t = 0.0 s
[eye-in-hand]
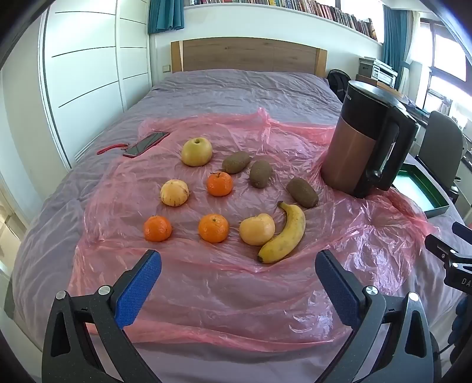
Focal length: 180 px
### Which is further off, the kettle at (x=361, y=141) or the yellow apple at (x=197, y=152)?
the yellow apple

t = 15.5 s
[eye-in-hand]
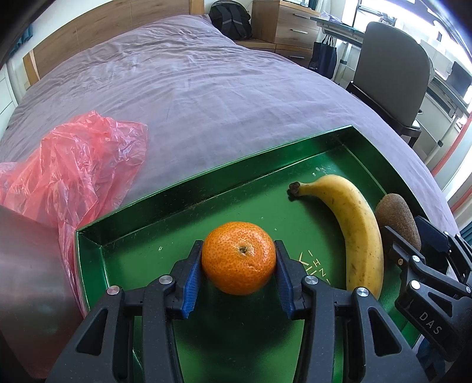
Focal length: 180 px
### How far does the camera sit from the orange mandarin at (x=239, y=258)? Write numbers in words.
eighty-nine millimetres

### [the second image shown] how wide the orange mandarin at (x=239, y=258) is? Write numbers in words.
forty-two millimetres

